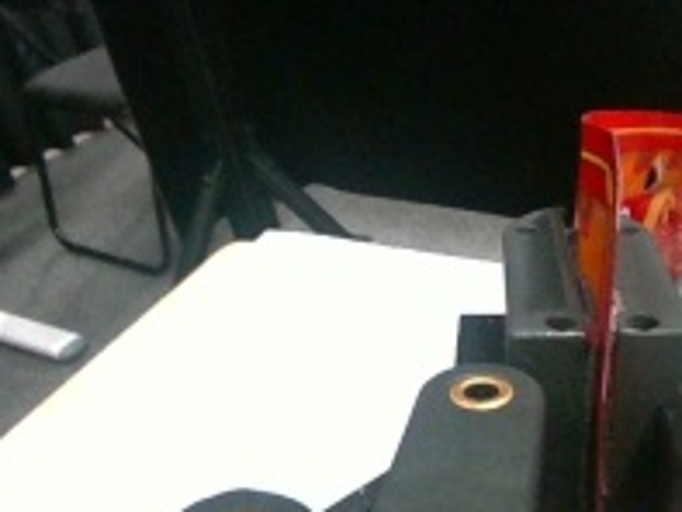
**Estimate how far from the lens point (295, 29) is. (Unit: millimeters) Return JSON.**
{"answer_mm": 1585}

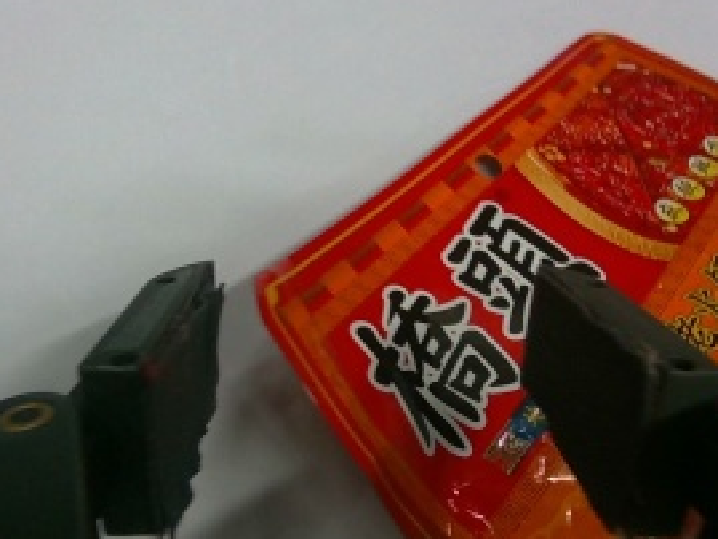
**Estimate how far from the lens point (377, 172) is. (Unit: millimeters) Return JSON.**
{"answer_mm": 159}

